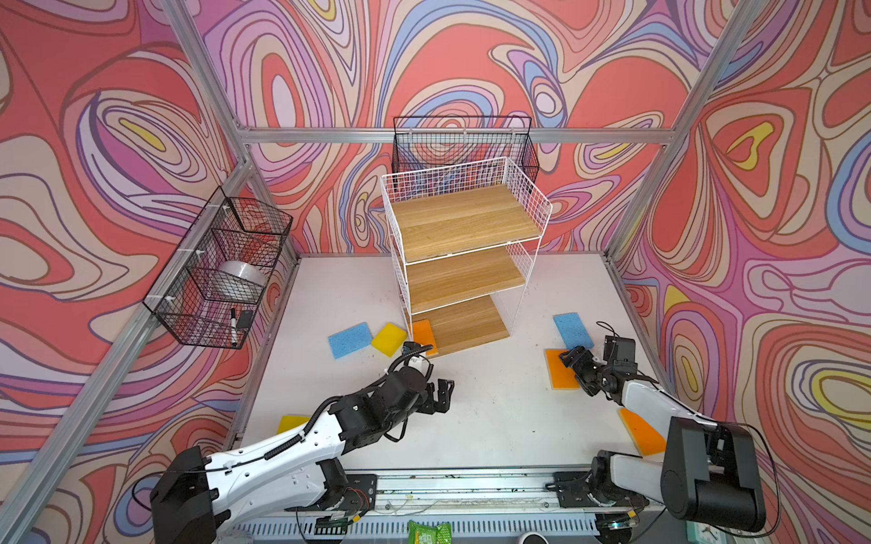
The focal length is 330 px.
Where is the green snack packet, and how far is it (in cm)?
(442, 533), 68.8 cm
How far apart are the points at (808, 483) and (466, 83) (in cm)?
110.4
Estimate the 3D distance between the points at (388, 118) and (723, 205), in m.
0.866
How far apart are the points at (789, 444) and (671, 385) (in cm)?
32.8
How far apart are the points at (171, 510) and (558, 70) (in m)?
1.135
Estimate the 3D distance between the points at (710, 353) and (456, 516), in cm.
72.6
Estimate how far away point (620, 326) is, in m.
1.053
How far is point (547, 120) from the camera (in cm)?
93.1
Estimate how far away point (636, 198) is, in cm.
110.6
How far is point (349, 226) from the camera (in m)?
1.179
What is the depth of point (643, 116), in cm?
91.8
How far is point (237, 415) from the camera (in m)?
0.899
